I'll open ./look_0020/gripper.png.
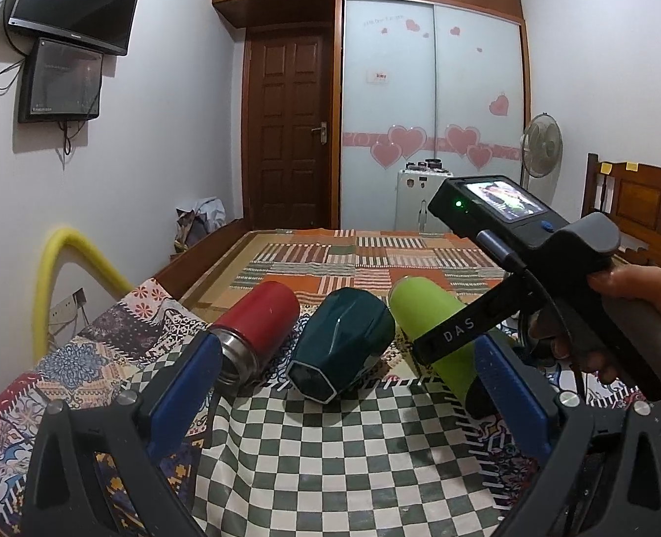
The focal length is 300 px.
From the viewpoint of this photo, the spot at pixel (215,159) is 2.32 m away.
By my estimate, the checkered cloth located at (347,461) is 0.17 m from the camera.
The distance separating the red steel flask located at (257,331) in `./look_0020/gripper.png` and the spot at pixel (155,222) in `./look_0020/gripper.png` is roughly 1.61 m.
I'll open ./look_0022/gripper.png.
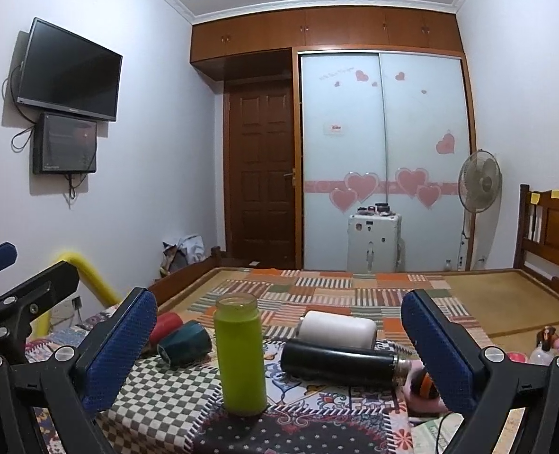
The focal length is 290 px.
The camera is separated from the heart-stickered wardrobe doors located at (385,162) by 2.23 m.
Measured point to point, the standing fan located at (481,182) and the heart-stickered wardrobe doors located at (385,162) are 0.83 m apart.
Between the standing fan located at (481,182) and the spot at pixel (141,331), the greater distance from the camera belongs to the standing fan located at (481,182).
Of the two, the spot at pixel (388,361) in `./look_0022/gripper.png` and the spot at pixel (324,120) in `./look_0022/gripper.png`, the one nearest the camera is the spot at pixel (388,361) in `./look_0022/gripper.png`.
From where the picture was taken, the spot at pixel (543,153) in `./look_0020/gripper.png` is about 1.44 m away.
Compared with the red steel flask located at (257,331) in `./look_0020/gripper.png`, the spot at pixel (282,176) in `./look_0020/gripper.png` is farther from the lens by 2.49 m.
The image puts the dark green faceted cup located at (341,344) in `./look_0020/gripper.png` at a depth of 0.22 m.
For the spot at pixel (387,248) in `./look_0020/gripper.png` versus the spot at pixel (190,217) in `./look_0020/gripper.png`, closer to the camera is the spot at pixel (387,248) in `./look_0020/gripper.png`.
